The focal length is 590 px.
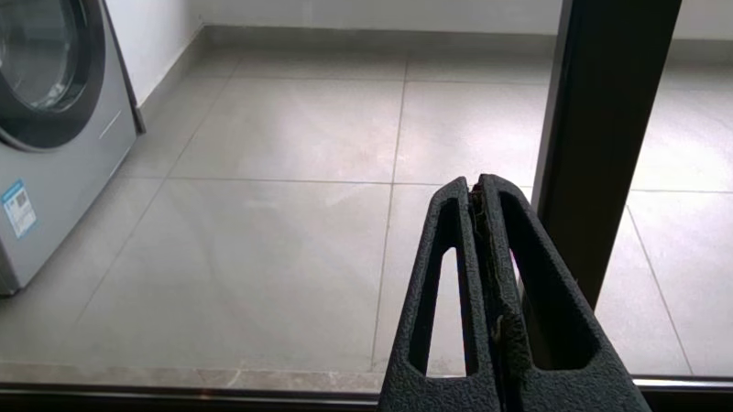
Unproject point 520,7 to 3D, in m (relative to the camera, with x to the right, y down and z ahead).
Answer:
(0.523, -0.673, 1.972)

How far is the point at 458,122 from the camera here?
1.716 meters

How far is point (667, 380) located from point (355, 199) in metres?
0.808

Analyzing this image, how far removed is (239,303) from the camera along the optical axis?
1.220 metres

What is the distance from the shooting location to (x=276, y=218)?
1425 mm

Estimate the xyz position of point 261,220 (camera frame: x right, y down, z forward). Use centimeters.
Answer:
(-24.0, 3.2, 141.8)

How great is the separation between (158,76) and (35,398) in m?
1.050

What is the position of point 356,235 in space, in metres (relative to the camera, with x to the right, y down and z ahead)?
(-0.019, 0.067, 1.378)

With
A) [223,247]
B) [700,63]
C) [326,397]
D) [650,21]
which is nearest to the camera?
[650,21]

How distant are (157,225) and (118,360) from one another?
36.3 cm

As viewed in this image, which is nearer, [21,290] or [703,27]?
[21,290]

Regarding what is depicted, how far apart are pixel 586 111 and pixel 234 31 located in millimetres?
1728

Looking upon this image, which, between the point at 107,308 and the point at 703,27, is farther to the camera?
the point at 703,27

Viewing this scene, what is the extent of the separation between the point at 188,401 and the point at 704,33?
1980mm

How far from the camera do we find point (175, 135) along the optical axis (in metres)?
1.683

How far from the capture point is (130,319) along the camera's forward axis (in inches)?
46.96

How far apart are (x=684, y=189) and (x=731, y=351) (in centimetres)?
52.6

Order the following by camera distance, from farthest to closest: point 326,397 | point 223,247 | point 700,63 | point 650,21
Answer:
point 700,63 → point 223,247 → point 326,397 → point 650,21

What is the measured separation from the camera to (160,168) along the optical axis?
1.570 m

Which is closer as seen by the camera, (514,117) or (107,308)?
(107,308)

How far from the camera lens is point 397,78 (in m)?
1.890

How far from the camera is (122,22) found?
5.169 ft

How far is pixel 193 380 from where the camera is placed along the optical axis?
105.5 cm
